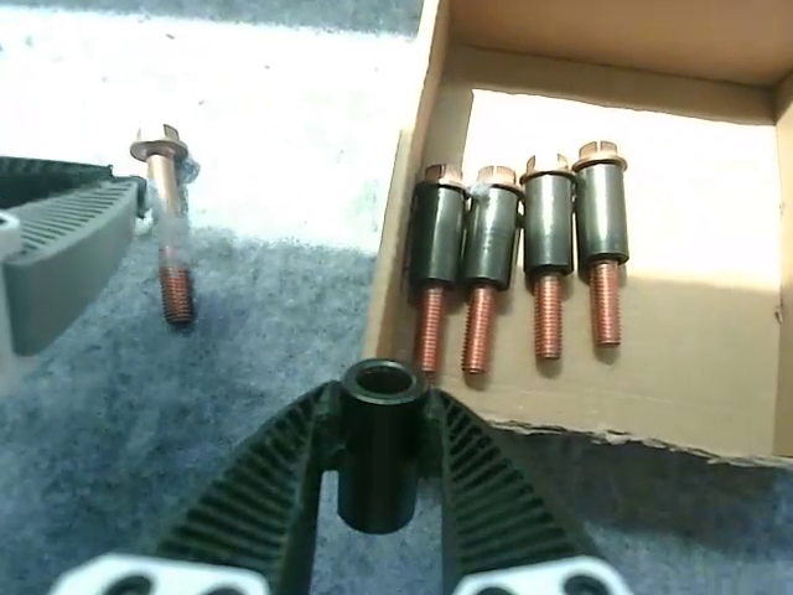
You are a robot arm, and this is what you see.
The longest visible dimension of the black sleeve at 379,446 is 4 cm.
